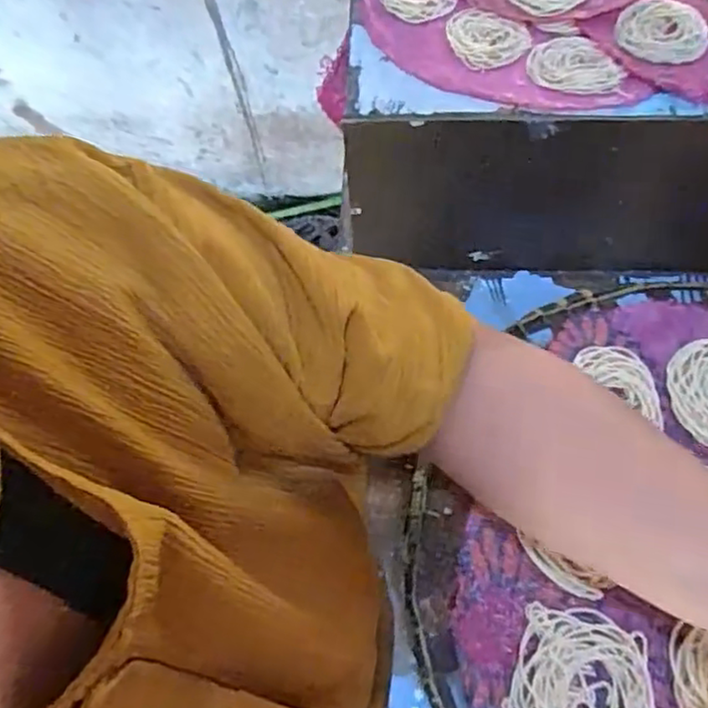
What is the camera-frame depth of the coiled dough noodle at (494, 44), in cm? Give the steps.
Edge pixels: (446, 40), (532, 40)
Actual size across the view ≈ 7.5 cm
Apparent size = 532 − 446 = 86 px
Focal length ≈ 660 px
Depth = focal length × actual size ÷ apparent size = 660 × 7.5 ÷ 86 = 57.6 cm
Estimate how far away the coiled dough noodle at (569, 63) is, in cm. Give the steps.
Edge pixels: (525, 67), (625, 72)
Actual size across the view ≈ 8.6 cm
Apparent size = √((625 − 525)² + (72 − 67)²) = 100 px
Depth = focal length × actual size ÷ apparent size = 660 × 8.6 ÷ 100 = 56.8 cm
